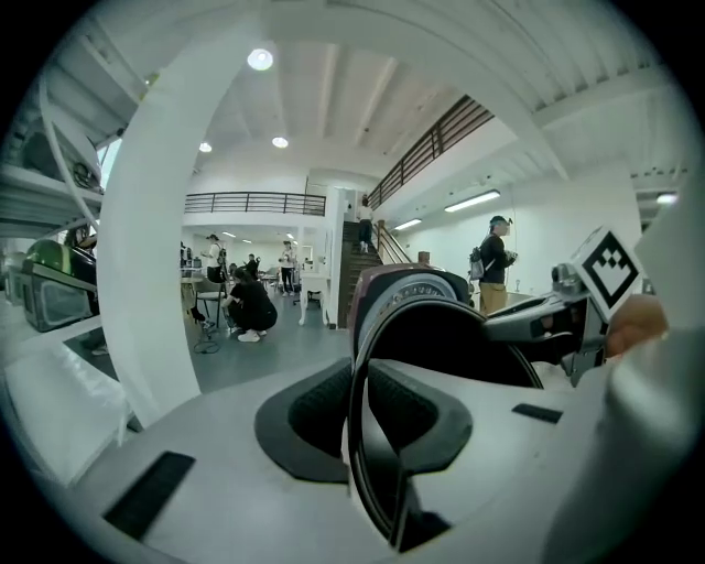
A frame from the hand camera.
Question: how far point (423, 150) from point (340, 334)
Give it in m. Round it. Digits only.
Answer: 3.8

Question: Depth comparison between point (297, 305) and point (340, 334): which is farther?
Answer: point (297, 305)

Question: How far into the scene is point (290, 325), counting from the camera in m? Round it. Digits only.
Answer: 2.4

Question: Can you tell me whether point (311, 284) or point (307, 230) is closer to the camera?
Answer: point (311, 284)

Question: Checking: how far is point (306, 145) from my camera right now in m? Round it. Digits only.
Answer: 4.7

